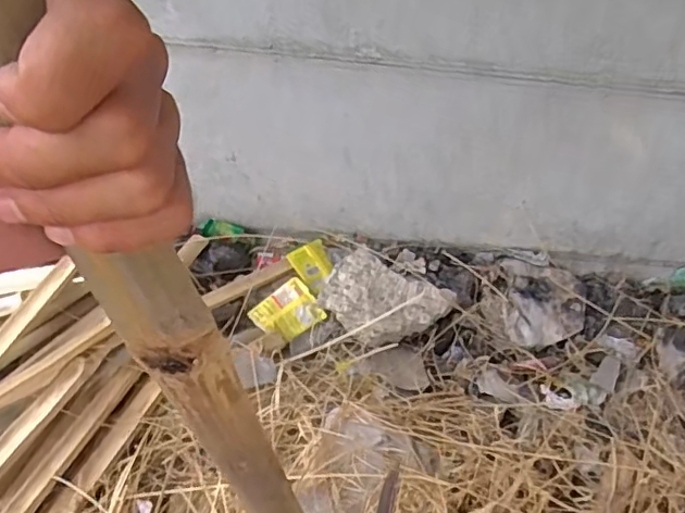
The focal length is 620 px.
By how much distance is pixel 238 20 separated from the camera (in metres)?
1.002

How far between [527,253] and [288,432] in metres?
0.629

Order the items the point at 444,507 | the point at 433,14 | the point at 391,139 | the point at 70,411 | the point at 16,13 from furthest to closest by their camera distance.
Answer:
the point at 391,139 → the point at 433,14 → the point at 70,411 → the point at 444,507 → the point at 16,13

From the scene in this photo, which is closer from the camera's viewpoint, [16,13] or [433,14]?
[16,13]

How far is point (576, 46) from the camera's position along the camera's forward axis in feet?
3.372

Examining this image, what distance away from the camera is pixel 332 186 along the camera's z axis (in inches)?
47.17

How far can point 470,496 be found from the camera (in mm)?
807

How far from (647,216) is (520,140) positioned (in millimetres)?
335

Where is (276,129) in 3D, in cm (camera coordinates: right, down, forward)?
(-12.2, -23.4, 114.0)

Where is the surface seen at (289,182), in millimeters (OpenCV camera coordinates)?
(-103, -146, 1207)

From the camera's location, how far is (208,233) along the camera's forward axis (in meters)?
1.260

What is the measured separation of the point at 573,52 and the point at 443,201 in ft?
1.161

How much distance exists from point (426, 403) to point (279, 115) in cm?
56.9

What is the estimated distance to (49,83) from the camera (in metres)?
0.146

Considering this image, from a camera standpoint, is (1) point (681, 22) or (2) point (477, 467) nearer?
(2) point (477, 467)

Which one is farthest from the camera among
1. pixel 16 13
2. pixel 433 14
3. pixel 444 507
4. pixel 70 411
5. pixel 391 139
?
pixel 391 139

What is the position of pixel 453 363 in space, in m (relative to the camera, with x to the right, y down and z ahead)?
(0.204, 0.196, 1.129)

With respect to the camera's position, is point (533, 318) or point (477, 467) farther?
point (533, 318)

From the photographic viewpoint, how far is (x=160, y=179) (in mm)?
177

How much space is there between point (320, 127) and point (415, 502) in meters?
0.659

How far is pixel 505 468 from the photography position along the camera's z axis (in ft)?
2.790

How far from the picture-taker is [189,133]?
3.710 feet

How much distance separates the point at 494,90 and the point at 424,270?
1.232 ft
